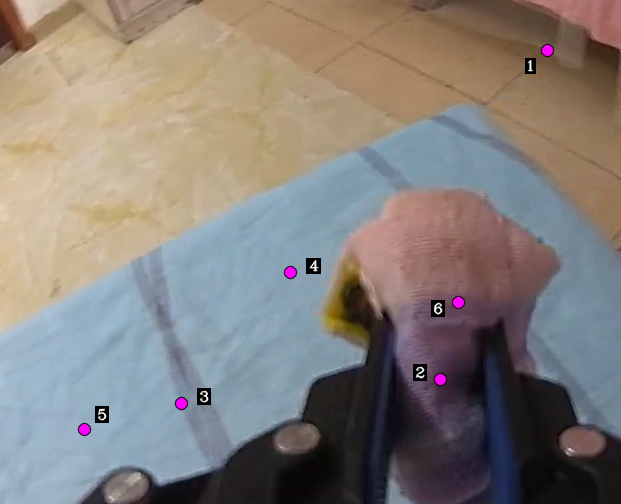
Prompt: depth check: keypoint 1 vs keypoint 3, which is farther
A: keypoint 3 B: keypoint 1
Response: B

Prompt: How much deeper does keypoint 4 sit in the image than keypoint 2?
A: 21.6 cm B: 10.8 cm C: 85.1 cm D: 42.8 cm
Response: A

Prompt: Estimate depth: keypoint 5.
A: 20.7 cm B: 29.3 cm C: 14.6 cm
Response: B

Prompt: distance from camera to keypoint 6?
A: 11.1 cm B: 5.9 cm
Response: A

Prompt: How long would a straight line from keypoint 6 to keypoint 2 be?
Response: 1.6 cm.

